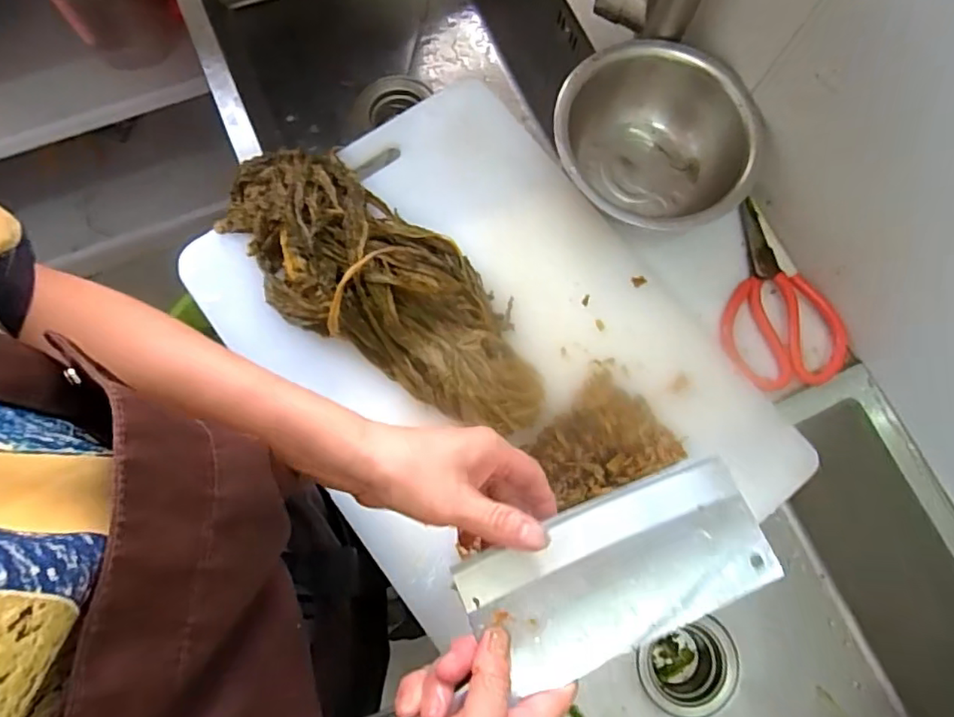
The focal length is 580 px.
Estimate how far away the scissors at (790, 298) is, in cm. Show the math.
Edge pixels: (742, 213), (849, 353)
True span across the line of sight ≈ 16.1 cm
Span in pixels = √((849 - 742)² + (353 - 213)²) = 176 px
Depth = focal length × true span / span in pixels = 580 × 16.1 / 176 = 53.1 cm
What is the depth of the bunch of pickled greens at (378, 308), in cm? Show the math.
Edge pixels: (234, 182), (542, 408)
True span across the line of sight ≈ 31.6 cm
Span in pixels = √((542 - 234)² + (408 - 182)²) = 382 px
Depth = focal length × true span / span in pixels = 580 × 31.6 / 382 = 48.0 cm
